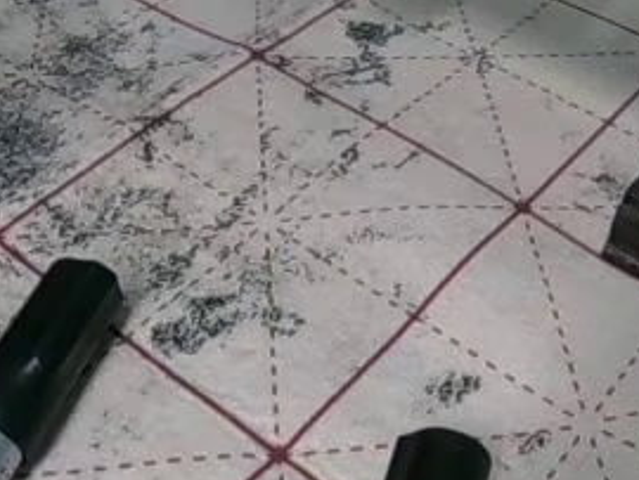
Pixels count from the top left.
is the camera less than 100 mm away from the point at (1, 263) Nope.
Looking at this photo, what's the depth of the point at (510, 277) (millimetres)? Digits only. 238
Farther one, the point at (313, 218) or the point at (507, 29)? point at (507, 29)
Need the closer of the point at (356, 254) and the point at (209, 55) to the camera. point at (356, 254)
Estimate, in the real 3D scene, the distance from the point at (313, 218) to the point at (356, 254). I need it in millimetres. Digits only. 17
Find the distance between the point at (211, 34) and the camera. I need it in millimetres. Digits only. 311
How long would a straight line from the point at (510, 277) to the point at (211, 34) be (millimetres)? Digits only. 135
